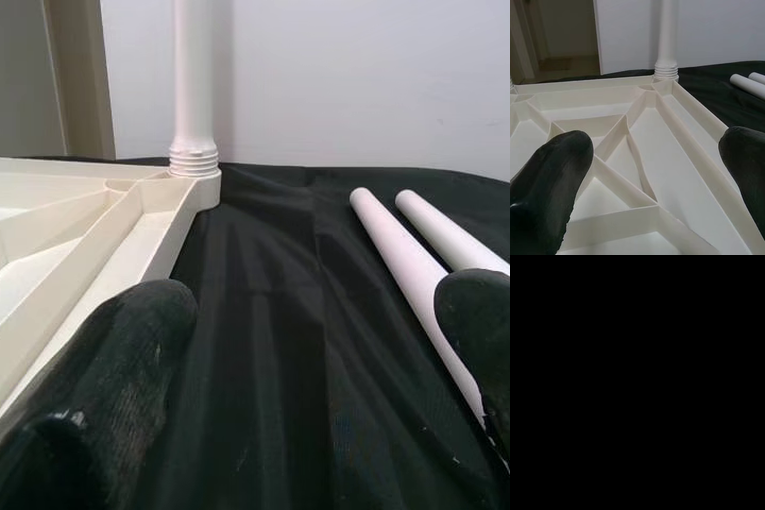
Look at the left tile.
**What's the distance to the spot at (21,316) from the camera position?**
Looks like 21.3 centimeters.

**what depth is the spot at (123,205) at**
36.6 centimeters from the camera.

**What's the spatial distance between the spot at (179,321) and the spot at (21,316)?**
Roughly 15.9 centimeters in a straight line.

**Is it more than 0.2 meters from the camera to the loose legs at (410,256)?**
Yep

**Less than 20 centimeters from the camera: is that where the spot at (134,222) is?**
Nope

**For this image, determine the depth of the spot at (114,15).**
Estimated at 51.1 centimeters.

